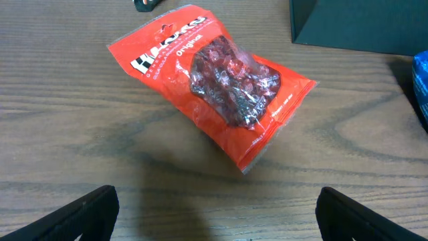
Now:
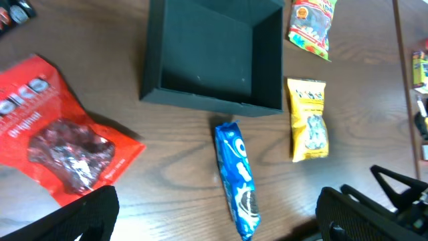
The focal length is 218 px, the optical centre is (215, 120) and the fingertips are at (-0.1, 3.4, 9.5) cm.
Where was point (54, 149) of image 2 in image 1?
[216, 70]
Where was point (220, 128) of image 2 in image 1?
[422, 58]
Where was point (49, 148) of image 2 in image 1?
[211, 68]
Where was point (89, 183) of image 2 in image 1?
[255, 114]
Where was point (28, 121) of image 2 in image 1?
[191, 41]
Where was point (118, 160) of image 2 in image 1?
[286, 94]
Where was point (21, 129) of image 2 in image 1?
[185, 48]
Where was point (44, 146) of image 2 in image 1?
[206, 66]
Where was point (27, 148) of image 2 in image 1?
[190, 71]
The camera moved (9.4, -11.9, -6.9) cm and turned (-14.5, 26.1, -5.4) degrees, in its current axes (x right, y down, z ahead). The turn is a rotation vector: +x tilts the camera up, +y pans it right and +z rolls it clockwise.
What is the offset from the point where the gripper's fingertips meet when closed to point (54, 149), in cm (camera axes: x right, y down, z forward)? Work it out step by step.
In image 1: (216, 70)
Lens distortion: small
Corrected for the turn = (216, 70) rotated by (14.5, -26.1, 5.4) degrees = (112, -9)
Disparity in y = -9 - 149 = -158 px
Pixels from centre = -9 - 120 = -129 px
Depth = (focal length × move down - pixels from centre × move ahead) / disparity = (218 × (-11.9) - (-129) × (-6.9)) / (-158) = (-2594.2 - 890.1) / (-158) = -3484.3 / (-158) = 22.1 cm
Right of the camera ≈ -16.6 cm
Down from the camera ≈ 2.9 cm
From the fingertips = (right, down, depth) - fingertips = (-16.6, 2.9, 22.1) - (-0.1, 3.4, 9.5) = (-16.5, -0.5, 12.6) cm
Would the fingertips close on that exact spot? no
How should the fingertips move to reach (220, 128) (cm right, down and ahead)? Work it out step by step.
In image 1: (422, 58)
Lens distortion: small
Corrected for the turn = (422, 58) rotated by (14.5, -26.1, 5.4) degrees = (298, 30)
Disparity in y = 30 - 128 = -98 px
Pixels from centre = 30 - 120 = -90 px
Depth = (focal length × move down - pixels from centre × move ahead) / disparity = (218 × (-11.9) - (-90) × (-6.9)) / (-98) = (-2594.2 - 621) / (-98) = -3215.2 / (-98) = 32.8 cm
Right of the camera = (x - centre x) × depth / focal length = (220 - 215) × 32.8 / 218 = 0.8 cm
Down from the camera = (y - centre y) × depth / focal length = (128 - 120) × 32.8 / 218 = 1.2 cm
From the fingertips = (right, down, depth) - fingertips = (0.8, 1.2, 32.8) - (-0.1, 3.4, 9.5) = (0.9, -2.2, 23.3) cm
Would the fingertips close on that exact spot? no
